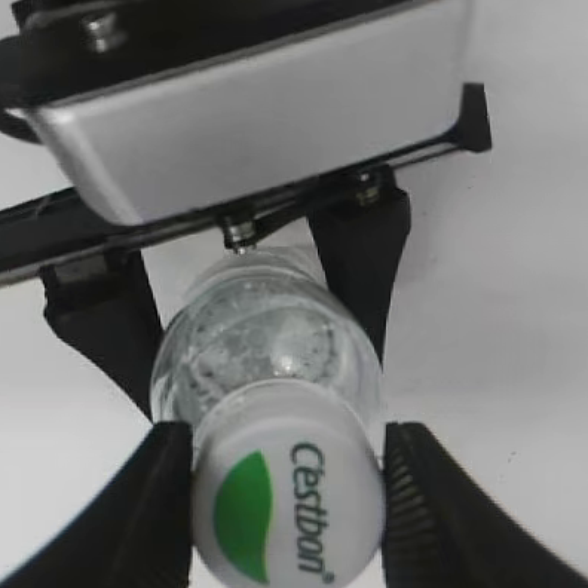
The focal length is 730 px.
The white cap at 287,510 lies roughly 1.2 cm from the fingertips.
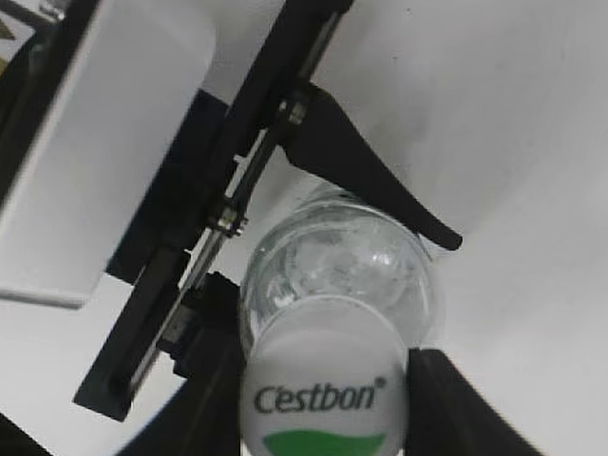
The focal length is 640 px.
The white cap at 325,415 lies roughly 1.3 cm from the fingertips.
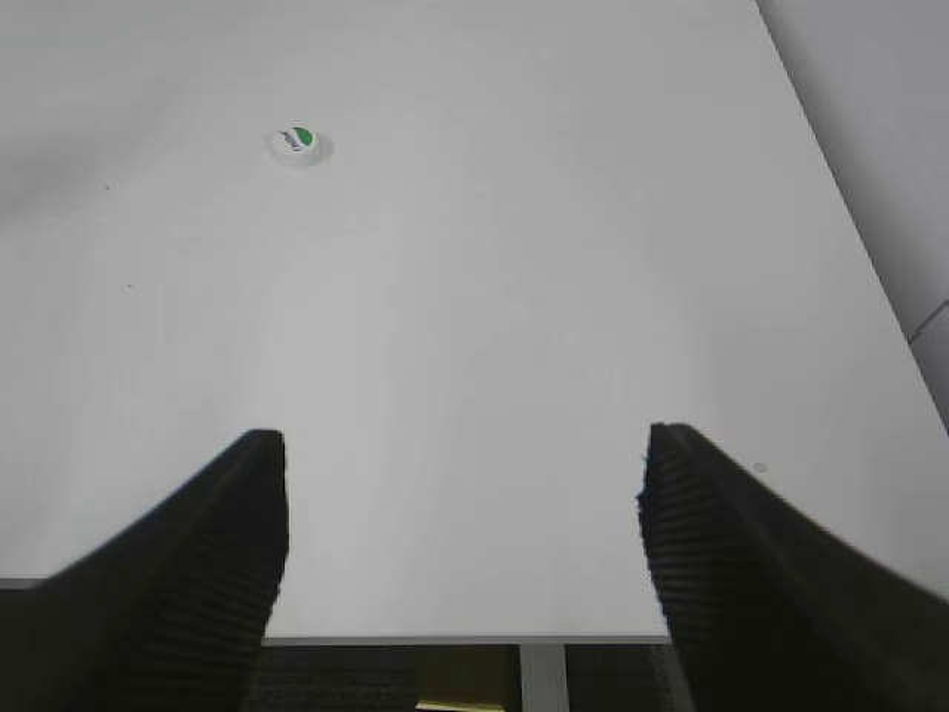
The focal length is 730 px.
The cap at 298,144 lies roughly 40.9 cm from the fingertips.
